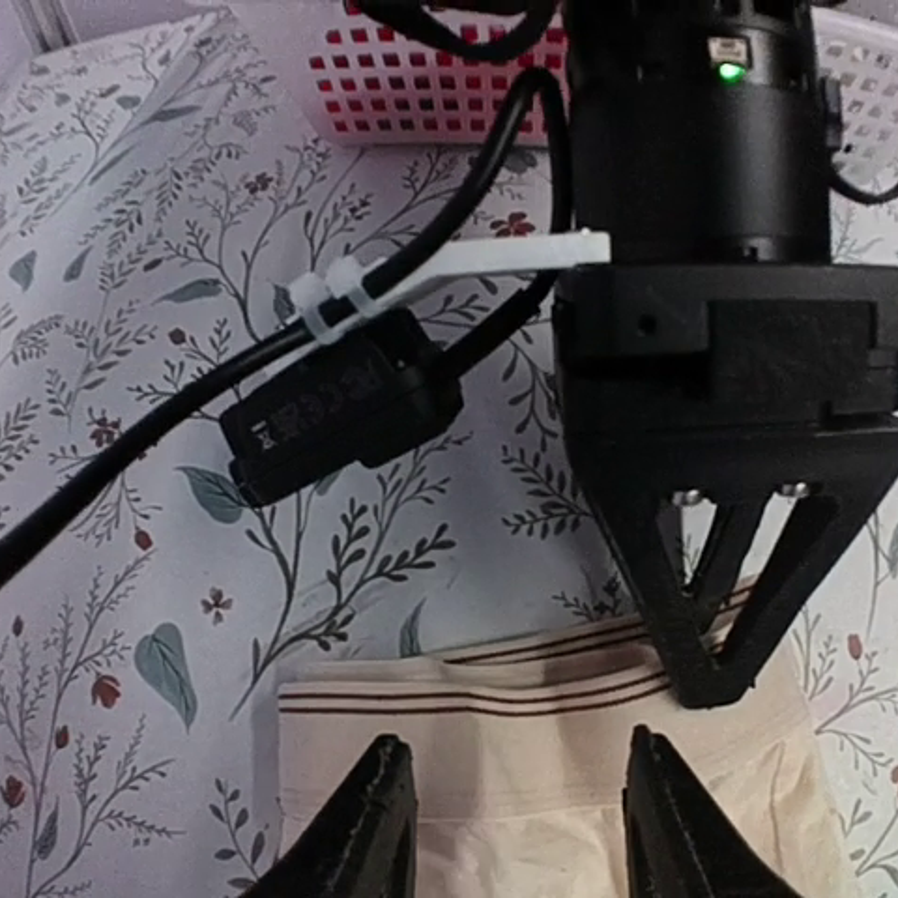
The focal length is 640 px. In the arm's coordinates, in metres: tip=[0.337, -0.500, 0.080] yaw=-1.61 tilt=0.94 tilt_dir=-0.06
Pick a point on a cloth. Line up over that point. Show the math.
Cloth: pixel (515, 728)
Spot straight below the gripper: (516, 761)
Offset right in the picture ≈ 0.000 m
Offset up in the picture ≈ 0.009 m
Picture right, in the arm's axes = (cos(yaw), sin(yaw)) = (cos(-1.61), sin(-1.61)) = (-0.039, -0.999)
Picture up, in the arm's axes = (-sin(yaw), cos(yaw)) = (0.999, -0.039)
Move = offset right · picture right + offset up · picture up = 0.000 · (-0.039, -0.999) + 0.009 · (0.999, -0.039) = (0.009, 0.000) m
Goal = tip + move = (0.337, -0.500) + (0.009, 0.000) = (0.346, -0.500) m
Length of the move = √(0.009² + 0.000²) = 0.009 m
Lined up already (within 0.02 m)? 0.009 < 0.02, so yes
